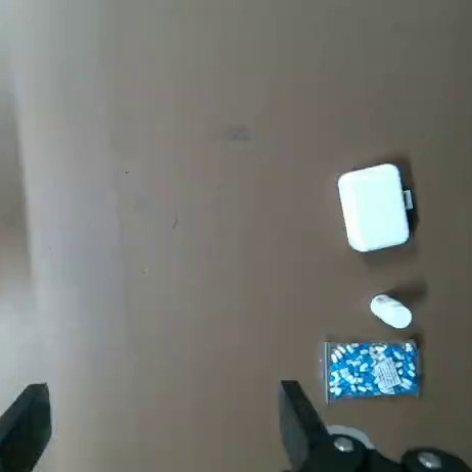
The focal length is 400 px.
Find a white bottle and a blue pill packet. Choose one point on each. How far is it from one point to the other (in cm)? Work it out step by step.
White bottle: pixel (384, 307), depth ≈ 53.2 cm
Blue pill packet: pixel (359, 368), depth ≈ 56.9 cm
Gap across the image ≈ 9.6 cm
Depth gap = 56.9 - 53.2 = 3.7 cm
Straight-line distance = √(gap across the image² + depth gap²) = √(9.6² + 3.7²) = 10.3 cm
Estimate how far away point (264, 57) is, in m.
0.529
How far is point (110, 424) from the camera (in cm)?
60.4
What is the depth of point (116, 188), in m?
0.559
